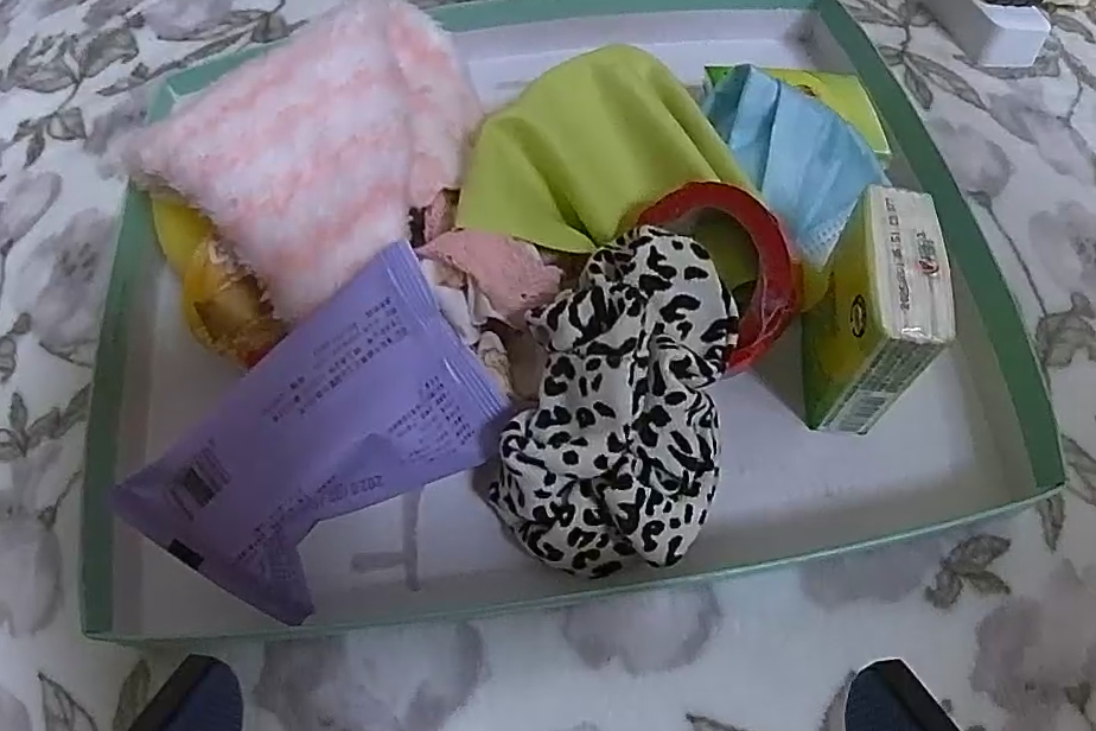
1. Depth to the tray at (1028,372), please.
189 mm
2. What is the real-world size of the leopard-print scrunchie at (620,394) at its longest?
93 mm
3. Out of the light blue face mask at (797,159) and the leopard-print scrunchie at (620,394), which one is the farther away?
the light blue face mask
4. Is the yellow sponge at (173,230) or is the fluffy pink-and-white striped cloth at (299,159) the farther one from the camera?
the yellow sponge
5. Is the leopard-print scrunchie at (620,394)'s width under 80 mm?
yes
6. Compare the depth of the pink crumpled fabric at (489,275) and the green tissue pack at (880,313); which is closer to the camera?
the green tissue pack
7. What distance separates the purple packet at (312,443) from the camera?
165 mm
